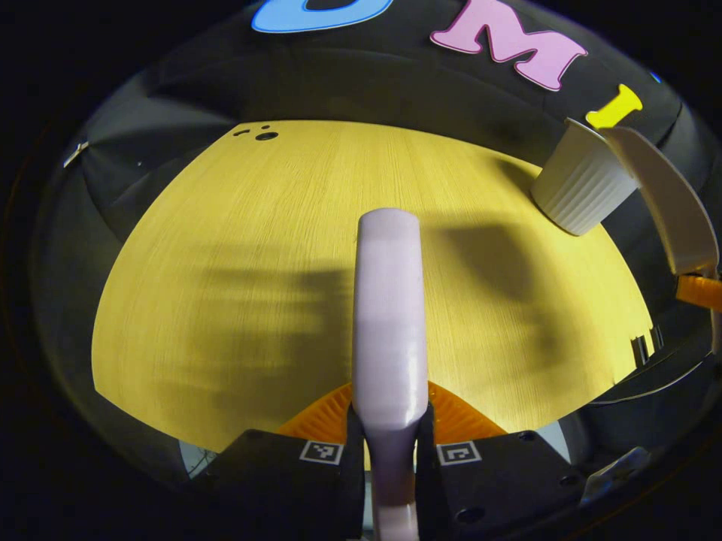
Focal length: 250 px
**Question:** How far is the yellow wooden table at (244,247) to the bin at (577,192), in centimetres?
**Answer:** 53.1 centimeters

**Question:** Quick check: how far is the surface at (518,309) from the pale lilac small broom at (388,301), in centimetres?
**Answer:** 21.5 centimeters

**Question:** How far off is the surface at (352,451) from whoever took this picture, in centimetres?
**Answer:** 6.3 centimeters

